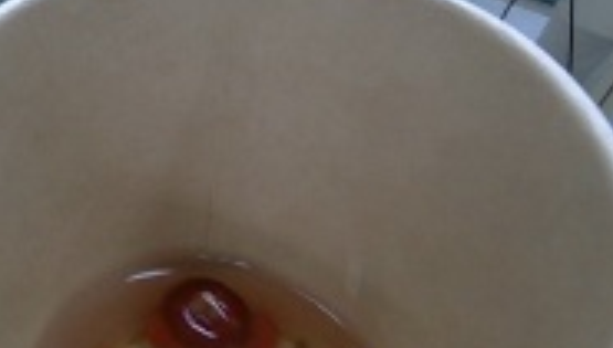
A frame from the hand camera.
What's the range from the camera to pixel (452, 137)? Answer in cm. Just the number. 9.9
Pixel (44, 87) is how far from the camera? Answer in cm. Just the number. 8.9
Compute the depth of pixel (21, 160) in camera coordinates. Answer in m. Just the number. 0.089
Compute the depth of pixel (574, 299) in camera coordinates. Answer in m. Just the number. 0.081
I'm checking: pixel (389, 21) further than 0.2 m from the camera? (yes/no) No.
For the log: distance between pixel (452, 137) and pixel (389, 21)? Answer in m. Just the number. 0.017
